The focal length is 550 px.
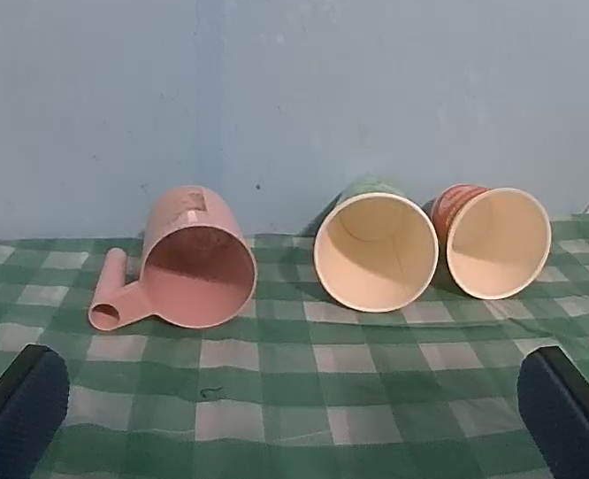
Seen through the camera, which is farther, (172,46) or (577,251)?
(577,251)

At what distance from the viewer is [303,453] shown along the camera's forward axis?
25.9cm

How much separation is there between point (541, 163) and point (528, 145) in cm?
2.9

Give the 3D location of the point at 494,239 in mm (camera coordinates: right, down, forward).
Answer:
(176, 2, 457)

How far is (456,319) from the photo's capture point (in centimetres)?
38.6

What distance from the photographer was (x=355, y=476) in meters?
0.246

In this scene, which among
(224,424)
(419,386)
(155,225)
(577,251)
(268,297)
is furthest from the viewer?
(577,251)

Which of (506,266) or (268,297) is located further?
(506,266)

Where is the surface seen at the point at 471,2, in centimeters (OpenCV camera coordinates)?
(16.6, -21.7, 45.2)

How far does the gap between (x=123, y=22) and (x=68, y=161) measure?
129 mm

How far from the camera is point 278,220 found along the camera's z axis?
19.77 inches

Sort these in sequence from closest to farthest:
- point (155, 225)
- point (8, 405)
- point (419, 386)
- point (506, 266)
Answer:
point (8, 405) < point (419, 386) < point (155, 225) < point (506, 266)

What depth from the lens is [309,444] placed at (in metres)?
0.264

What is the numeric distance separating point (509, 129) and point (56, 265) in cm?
44.4

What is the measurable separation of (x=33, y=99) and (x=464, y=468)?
0.419 m

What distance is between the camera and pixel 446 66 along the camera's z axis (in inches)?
18.61

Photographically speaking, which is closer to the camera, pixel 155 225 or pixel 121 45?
pixel 155 225

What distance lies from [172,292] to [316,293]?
10.8 cm

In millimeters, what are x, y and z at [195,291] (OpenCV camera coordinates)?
(-72, 38, 391)

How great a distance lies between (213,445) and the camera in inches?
10.16

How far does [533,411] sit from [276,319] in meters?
0.284

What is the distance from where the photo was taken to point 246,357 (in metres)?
0.332

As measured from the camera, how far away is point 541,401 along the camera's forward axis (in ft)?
0.317
